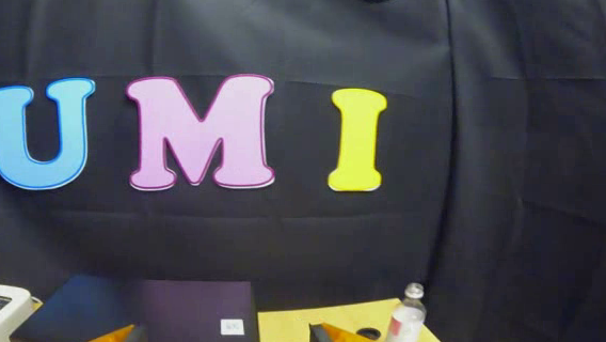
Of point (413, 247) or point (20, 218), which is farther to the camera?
point (413, 247)

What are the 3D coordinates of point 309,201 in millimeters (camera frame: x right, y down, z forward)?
(21, 97, 982)

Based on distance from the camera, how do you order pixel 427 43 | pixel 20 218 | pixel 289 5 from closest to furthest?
pixel 20 218
pixel 289 5
pixel 427 43

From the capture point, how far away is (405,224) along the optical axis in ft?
3.634

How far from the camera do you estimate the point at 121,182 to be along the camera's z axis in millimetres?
803

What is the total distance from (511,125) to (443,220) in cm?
43.2

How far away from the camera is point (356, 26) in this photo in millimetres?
978

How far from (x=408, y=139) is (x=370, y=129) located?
0.472ft

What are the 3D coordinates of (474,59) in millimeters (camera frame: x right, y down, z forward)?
(593, -423, 1020)

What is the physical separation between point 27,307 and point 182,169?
1.789 feet

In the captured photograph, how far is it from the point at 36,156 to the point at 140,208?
331 mm

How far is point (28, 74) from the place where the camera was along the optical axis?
67.8 cm

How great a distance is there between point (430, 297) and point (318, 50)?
98.2 cm

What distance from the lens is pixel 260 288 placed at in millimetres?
955

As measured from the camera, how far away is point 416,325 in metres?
0.541

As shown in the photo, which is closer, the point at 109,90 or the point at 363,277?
the point at 109,90

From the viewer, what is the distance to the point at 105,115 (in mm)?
770

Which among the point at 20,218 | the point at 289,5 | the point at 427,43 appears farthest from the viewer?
the point at 427,43

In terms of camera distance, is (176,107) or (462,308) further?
(462,308)

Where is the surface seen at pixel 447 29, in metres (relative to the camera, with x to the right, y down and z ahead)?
(0.539, -0.566, 1.075)

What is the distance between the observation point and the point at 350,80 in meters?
0.987

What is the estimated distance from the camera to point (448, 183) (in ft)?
3.744

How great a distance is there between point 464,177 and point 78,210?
1158 mm
